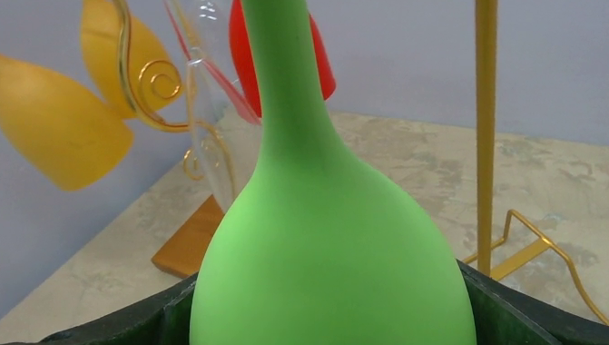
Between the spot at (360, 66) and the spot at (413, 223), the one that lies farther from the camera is the spot at (360, 66).
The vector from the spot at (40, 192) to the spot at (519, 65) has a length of 63.3cm.
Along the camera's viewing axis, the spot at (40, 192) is 54.5cm out.
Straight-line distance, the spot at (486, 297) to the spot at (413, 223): 3.3cm.
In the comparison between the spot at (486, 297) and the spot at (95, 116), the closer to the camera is the spot at (486, 297).
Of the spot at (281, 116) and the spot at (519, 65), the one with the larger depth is the spot at (519, 65).
